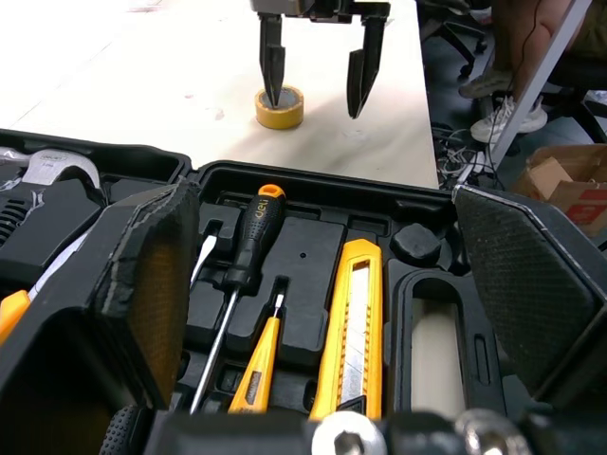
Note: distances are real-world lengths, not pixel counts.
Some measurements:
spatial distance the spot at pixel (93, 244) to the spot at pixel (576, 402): 9 cm
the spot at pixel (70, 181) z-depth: 25 cm
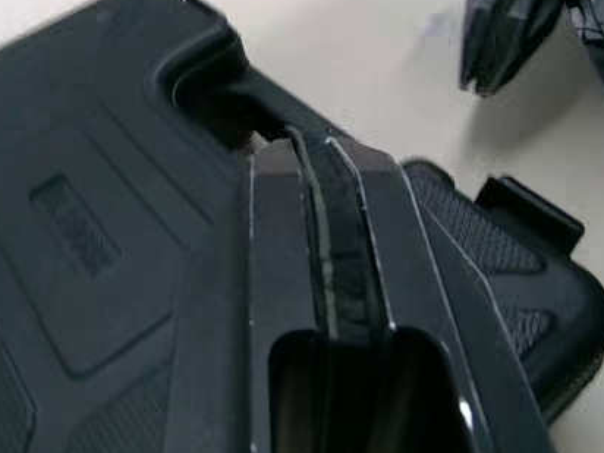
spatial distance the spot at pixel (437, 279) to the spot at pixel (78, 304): 13 cm
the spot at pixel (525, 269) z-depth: 16 cm
